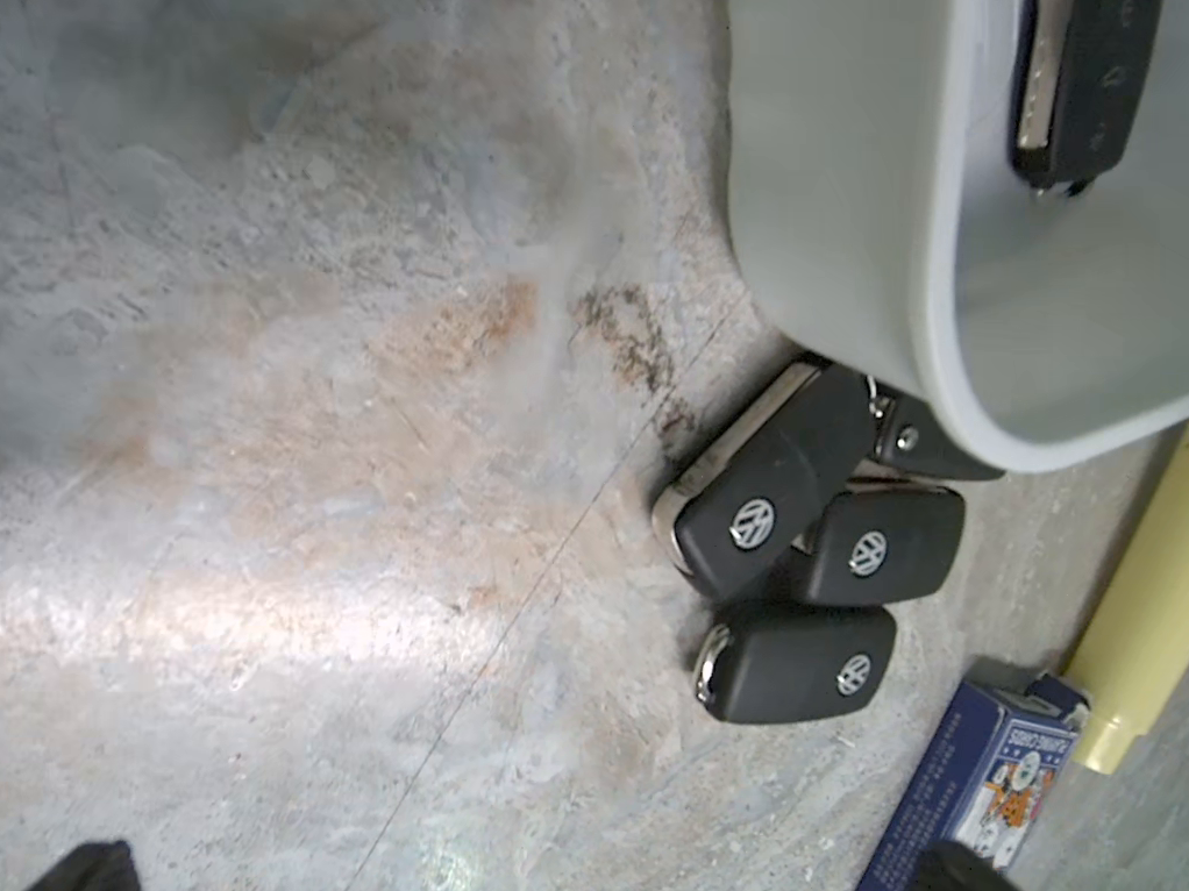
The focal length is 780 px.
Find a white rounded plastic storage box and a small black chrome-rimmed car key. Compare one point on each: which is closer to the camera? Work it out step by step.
White rounded plastic storage box: at (1089, 316), depth ≈ 19.0 cm
Small black chrome-rimmed car key: at (880, 544), depth ≈ 21.5 cm
Comparison: 19.0 < 21.5
Closer: white rounded plastic storage box
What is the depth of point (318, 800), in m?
0.18
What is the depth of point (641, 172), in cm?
16.7
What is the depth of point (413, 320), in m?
0.15
